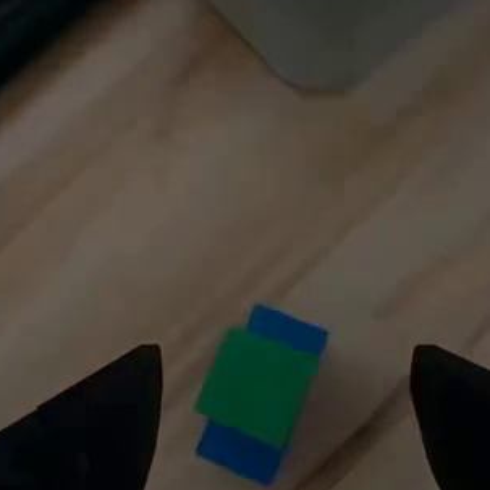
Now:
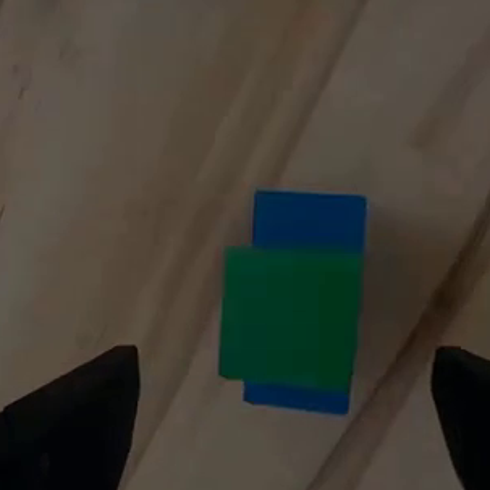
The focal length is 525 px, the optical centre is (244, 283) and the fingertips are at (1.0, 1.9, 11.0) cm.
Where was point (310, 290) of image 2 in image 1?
[278, 368]
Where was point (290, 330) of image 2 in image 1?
[259, 389]
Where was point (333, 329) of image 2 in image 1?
[287, 399]
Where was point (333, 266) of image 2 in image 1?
[297, 357]
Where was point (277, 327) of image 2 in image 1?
[251, 385]
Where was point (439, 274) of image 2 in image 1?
[364, 415]
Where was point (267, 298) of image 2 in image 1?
[249, 364]
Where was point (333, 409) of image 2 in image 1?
[261, 478]
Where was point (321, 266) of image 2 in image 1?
[289, 354]
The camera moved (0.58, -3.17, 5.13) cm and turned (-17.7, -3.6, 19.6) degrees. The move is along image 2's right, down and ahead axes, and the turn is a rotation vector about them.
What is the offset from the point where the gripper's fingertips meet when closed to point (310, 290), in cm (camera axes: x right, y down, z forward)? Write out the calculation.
In image 1: (278, 368)
Lens distortion: small
With the camera's turn undone = (278, 368) rotated by (17.7, 3.6, -19.6) degrees = (310, 185)
Parallax in y = 185 - 290 = -105 px
Pixels from centre = 185 - 283 = -98 px
Depth = (focal length * move down - pixels from centre * move ahead) / parallax = (525 * (-3.17) - (-98) * 5.13) / (-105) = (-1664.25 - (-502.74)) / (-105) = -1161.51 / (-105) = 11.1 cm
Right of the camera = (x - centre x) * depth / focal length = (310 - 244) * 11.1 / 525 = 1.4 cm
Down from the camera = (y - centre y) * depth / focal length = (290 - 283) * 11.1 / 525 = 0.1 cm
Offset = (right, down, depth) - fingertips = (1.4, 0.1, 11.1) - (1.0, 1.9, 11.0) = (0.4, -1.8, 0.1) cm
Between the fingers? maybe
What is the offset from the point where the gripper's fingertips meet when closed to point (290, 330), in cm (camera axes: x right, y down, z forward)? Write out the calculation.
In image 1: (259, 389)
Lens distortion: small
With the camera's turn undone = (259, 389) rotated by (17.7, 3.6, -19.6) degrees = (298, 212)
Parallax in y = 212 - 330 = -118 px
Pixels from centre = 212 - 283 = -71 px
Depth = (focal length * move down - pixels from centre * move ahead) / parallax = (525 * (-3.17) - (-71) * 5.13) / (-118) = (-1664.25 - (-364.23)) / (-118) = -1300.02 / (-118) = 11.0 cm
Right of the camera = (x - centre x) * depth / focal length = (290 - 244) * 11.0 / 525 = 1.0 cm
Down from the camera = (y - centre y) * depth / focal length = (330 - 283) * 11.0 / 525 = 1.0 cm
Offset = (right, down, depth) - fingertips = (1.0, 1.0, 11.0) - (1.0, 1.9, 11.0) = (0.0, -0.9, 0.0) cm
Between the fingers? yes
